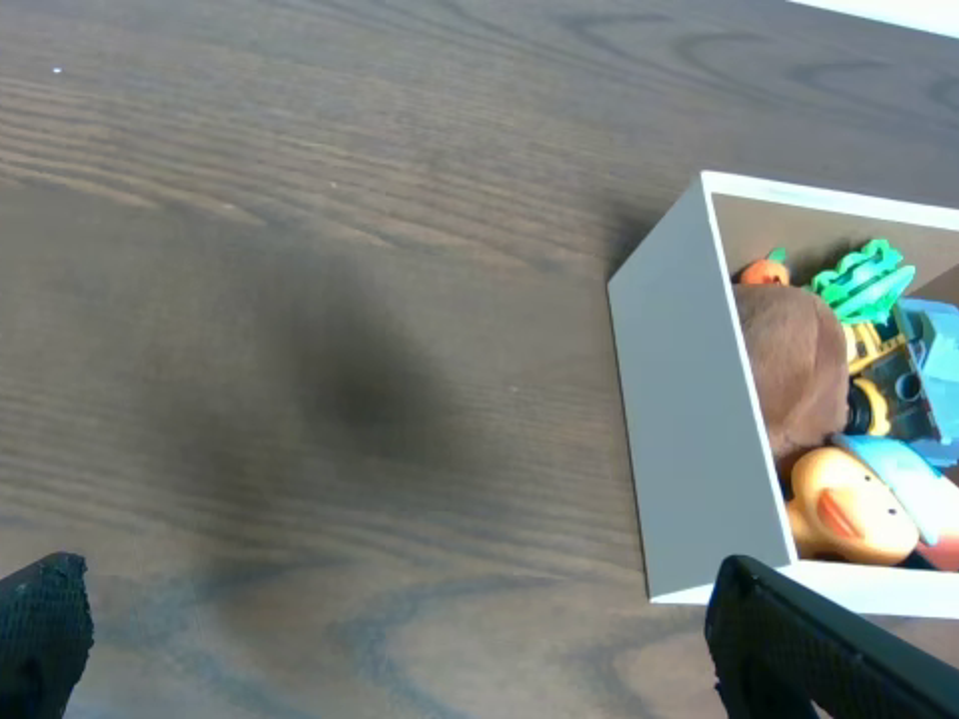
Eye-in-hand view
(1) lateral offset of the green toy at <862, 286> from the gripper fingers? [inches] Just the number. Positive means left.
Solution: -9.5
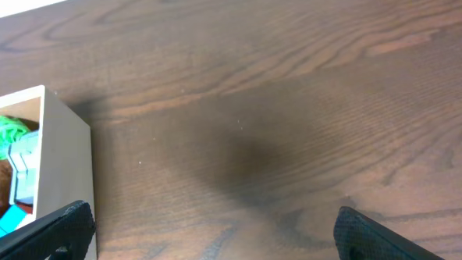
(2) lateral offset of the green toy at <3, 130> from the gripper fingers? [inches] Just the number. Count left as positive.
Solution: 9.3
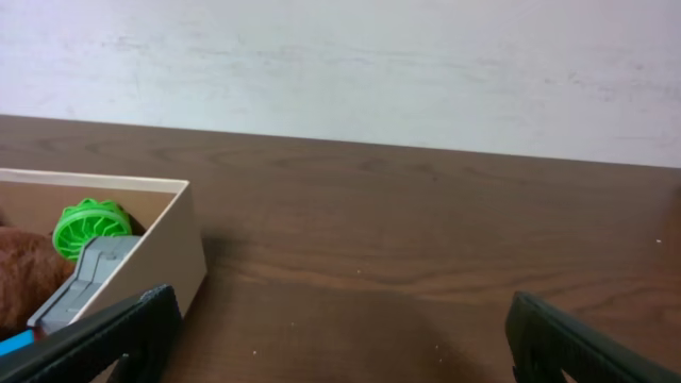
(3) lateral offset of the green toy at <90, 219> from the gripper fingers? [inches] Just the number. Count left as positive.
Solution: 7.5
